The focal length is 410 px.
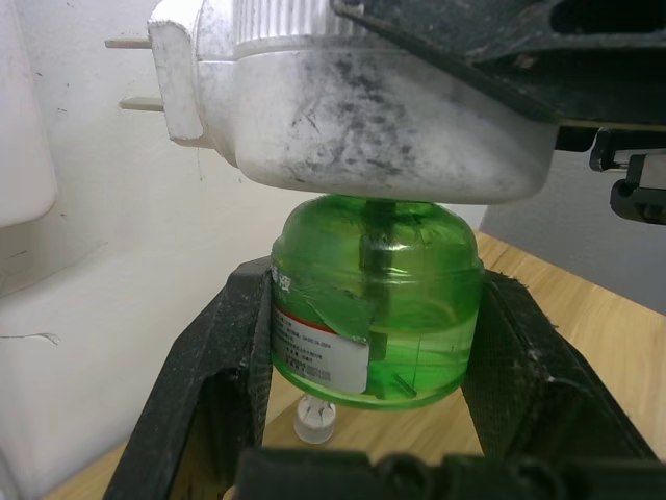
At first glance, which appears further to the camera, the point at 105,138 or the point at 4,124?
the point at 105,138

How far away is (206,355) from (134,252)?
6.42 inches

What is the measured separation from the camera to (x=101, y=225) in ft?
0.613

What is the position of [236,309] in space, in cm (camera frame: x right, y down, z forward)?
(-1.8, 1.1, 7.4)

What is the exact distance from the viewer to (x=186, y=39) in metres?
0.067

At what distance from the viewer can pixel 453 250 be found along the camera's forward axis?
72 millimetres

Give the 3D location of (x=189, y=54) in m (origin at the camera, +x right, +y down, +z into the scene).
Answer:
(-0.024, -0.032, 0.068)

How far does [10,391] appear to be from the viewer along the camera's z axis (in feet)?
0.606

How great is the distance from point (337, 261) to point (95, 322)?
0.600ft

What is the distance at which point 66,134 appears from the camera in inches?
6.31

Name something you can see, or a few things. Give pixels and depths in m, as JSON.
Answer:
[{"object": "green bottle", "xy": [375, 303], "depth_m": 0.070}]

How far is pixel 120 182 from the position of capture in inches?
7.31

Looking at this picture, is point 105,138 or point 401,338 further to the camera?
point 105,138

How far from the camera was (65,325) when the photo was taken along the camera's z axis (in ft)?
0.631

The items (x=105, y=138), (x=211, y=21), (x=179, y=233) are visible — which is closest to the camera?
(x=211, y=21)

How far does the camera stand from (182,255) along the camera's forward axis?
9.11 inches

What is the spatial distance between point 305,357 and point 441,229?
0.034 metres
